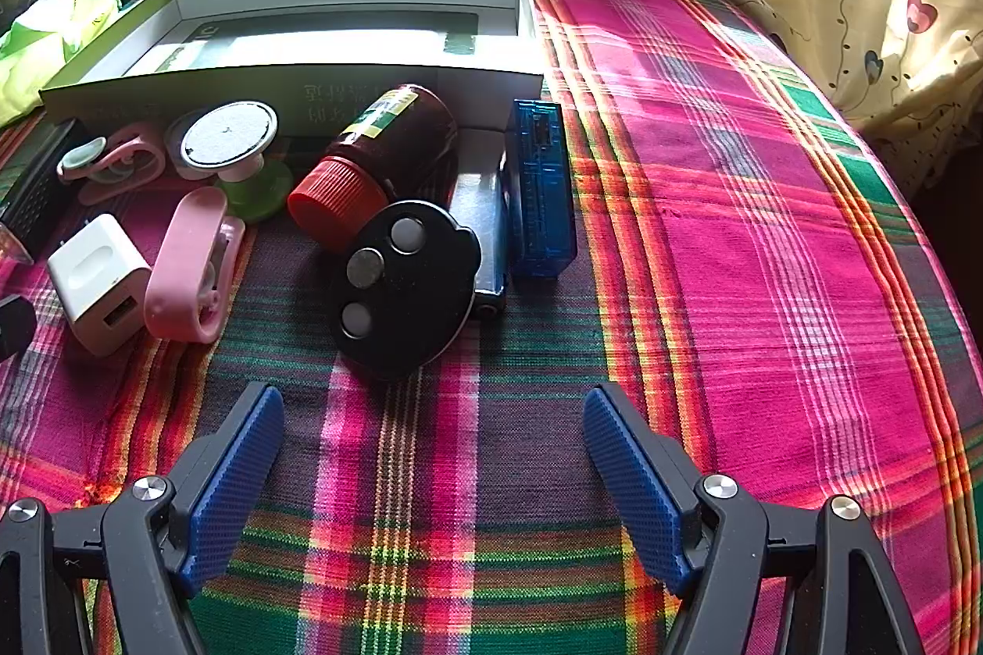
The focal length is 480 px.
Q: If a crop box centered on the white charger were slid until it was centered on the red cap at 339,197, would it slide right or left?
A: right
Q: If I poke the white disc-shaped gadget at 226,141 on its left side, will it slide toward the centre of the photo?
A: yes
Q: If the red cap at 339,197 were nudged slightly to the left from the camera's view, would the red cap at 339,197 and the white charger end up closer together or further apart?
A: closer together
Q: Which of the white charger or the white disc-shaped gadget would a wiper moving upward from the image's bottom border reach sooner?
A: the white charger
